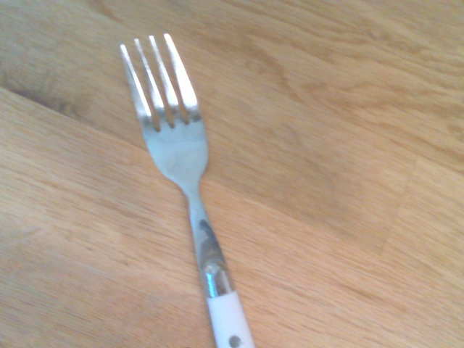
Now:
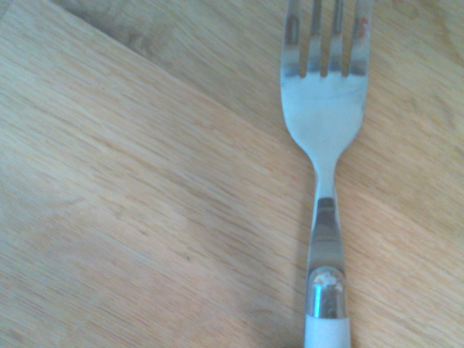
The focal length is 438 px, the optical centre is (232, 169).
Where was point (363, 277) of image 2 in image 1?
[256, 259]
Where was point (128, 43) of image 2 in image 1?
[60, 110]
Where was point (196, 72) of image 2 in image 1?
[115, 125]
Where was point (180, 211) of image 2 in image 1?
[115, 229]
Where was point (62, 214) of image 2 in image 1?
[25, 244]
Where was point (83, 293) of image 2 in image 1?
[48, 301]
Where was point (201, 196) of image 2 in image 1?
[130, 216]
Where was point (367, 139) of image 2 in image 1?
[243, 160]
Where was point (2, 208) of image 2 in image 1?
out of view
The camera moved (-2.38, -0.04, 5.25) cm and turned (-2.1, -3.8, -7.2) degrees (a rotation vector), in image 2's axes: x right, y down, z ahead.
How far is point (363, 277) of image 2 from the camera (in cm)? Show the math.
Same point in image 1: (256, 259)
Lens distortion: small
Corrected for the turn = (256, 259) rotated by (2.1, 3.8, 7.2) degrees = (274, 247)
Shift in x = 274 − 363 = -89 px
Pixels from centre = 274 − 232 = 42 px
Depth = (focal length × move right − pixels from centre × move ahead) ÷ shift = (438 × (-2.38) − 42 × 5.25) ÷ (-89) = (-1042.44 − 220.5) ÷ (-89) = -1262.94 ÷ (-89) = 14.2 cm
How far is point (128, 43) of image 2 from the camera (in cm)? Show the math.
Same point in image 1: (60, 110)
Lens distortion: small
Corrected for the turn = (60, 110) rotated by (2.1, 3.8, 7.2) degrees = (101, 76)
Shift in y = 76 − 43 = 33 px
Pixels from centre = 76 − 169 = -93 px
Depth = (focal length × move down − pixels from centre × move ahead) ÷ shift = (438 × (-0.04) − (-93) × 5.25) ÷ 33 = (-17.52 − (-488.25)) ÷ 33 = 470.73 ÷ 33 = 14.3 cm
